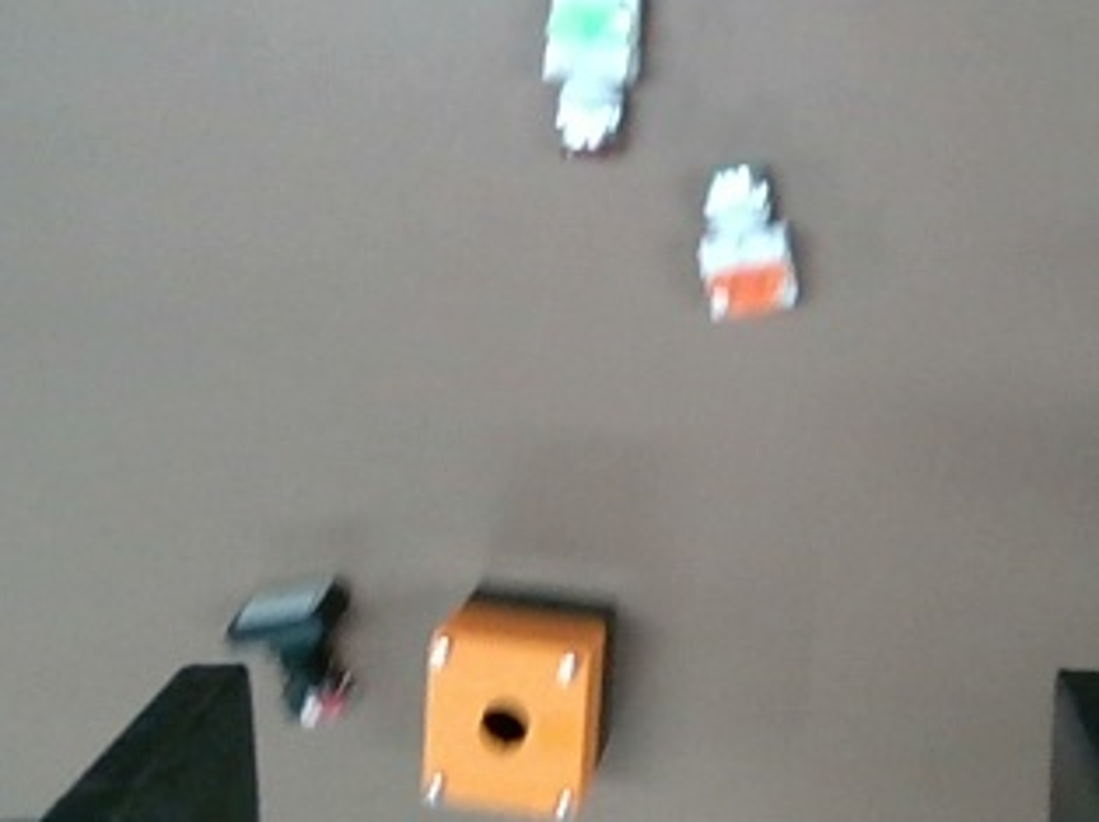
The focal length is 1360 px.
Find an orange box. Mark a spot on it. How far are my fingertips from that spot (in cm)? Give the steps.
Where the fingertips would meet: pixel (654, 747), depth: about 16.4 cm
Orange box: pixel (512, 666), depth: about 59.3 cm
Forward = object depth - fingertip depth = 59.3 - 16.4 = 42.9 cm
Right of the fingertips: about -8.9 cm
Down from the fingertips: about 12.7 cm
Straight-line distance = sqrt(forward^2 + right^2 + down^2) = sqrt(42.9^2 + (-8.9)^2 + 12.7^2) = 45.6 cm
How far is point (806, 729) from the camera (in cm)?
64.1
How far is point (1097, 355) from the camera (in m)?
0.60
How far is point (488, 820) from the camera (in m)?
0.67
